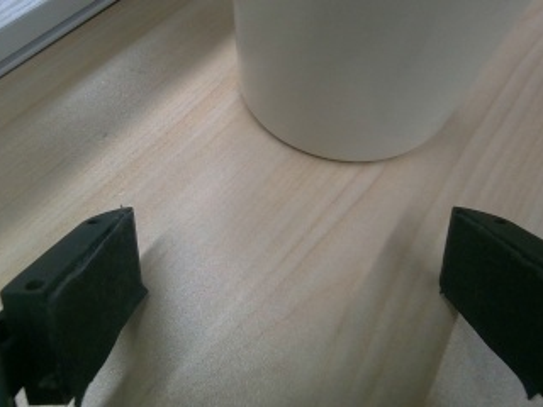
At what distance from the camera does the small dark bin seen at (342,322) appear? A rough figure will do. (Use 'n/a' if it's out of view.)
n/a
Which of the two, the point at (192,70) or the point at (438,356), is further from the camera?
The point at (192,70)
